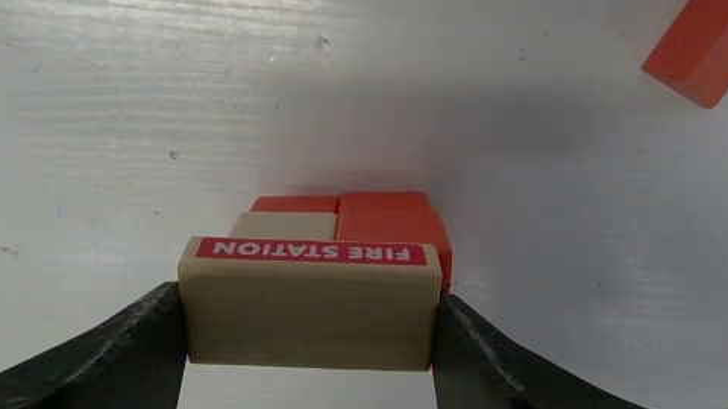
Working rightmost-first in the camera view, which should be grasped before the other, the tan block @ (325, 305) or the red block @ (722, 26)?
the red block
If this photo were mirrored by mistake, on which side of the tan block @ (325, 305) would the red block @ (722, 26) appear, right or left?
left
